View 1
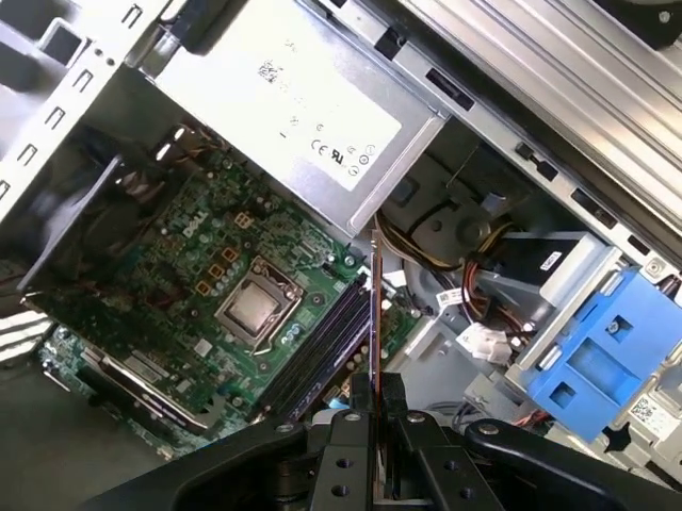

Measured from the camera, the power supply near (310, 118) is 8.4 inches away.
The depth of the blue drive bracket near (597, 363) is 8.5 inches.
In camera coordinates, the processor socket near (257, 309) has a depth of 14.1 inches.
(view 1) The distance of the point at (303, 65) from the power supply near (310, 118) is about 1.1 inches.
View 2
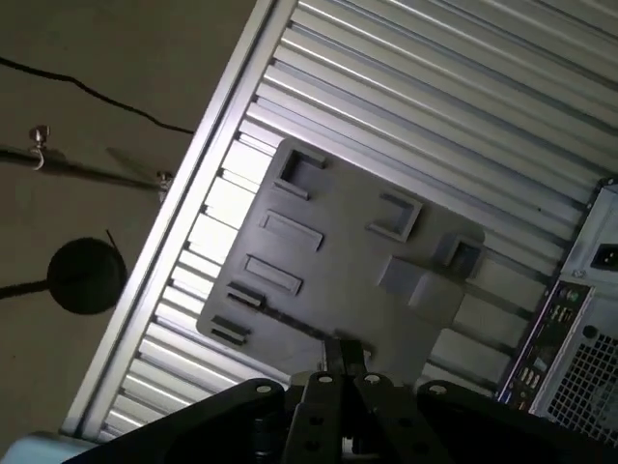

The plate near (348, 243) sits 14.4 inches from the camera.
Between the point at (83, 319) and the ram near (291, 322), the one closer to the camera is the ram near (291, 322).
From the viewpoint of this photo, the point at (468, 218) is 14.5 inches away.
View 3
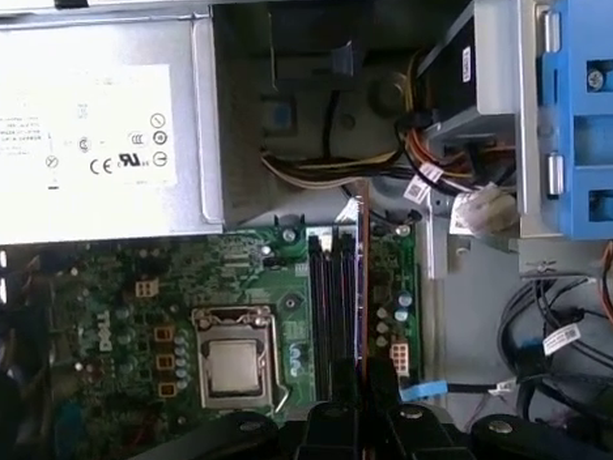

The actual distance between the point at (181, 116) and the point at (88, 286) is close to 7.7 inches.
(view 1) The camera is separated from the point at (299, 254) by 14.2 inches.
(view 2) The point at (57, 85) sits 46.3 inches from the camera.
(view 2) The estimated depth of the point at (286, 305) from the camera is 14.4 inches.
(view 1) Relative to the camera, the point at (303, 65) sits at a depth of 8.3 inches.
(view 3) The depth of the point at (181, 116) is 7.2 inches.
